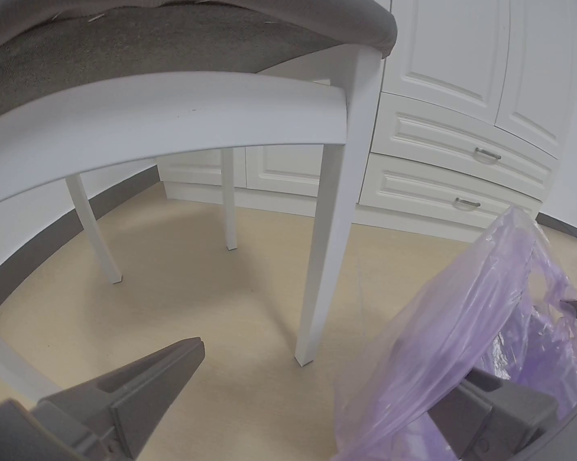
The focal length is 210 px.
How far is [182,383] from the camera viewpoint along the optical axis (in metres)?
0.071

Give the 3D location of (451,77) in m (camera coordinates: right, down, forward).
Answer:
(0.470, -0.455, 0.426)

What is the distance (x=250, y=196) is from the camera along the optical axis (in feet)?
2.571

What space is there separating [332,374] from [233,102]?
39.6 cm

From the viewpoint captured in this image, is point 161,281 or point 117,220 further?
point 117,220

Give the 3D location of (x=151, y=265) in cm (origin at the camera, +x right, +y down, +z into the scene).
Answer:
(-37.5, 9.2, 51.0)

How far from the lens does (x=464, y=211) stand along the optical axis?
2.047 feet

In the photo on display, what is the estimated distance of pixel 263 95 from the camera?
0.327 feet

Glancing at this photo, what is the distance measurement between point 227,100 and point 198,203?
81.1 cm

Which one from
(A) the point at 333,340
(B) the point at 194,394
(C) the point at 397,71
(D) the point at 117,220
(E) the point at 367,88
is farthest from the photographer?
(D) the point at 117,220

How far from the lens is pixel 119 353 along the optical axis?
29.7 cm

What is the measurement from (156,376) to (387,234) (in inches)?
30.54

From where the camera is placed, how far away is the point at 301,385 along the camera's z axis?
295mm

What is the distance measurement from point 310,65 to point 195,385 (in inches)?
17.71

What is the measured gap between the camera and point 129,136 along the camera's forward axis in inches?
2.92

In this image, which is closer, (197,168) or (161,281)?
(161,281)

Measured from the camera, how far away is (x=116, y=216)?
0.719 meters

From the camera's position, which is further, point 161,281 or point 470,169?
point 470,169

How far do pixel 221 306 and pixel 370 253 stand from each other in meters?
0.449

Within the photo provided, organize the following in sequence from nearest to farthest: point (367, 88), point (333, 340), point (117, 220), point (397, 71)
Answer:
point (367, 88) < point (333, 340) < point (397, 71) < point (117, 220)

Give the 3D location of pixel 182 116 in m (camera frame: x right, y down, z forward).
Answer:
(-0.049, -0.053, 0.084)

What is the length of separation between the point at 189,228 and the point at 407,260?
2.362 ft

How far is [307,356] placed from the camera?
30.7 centimetres
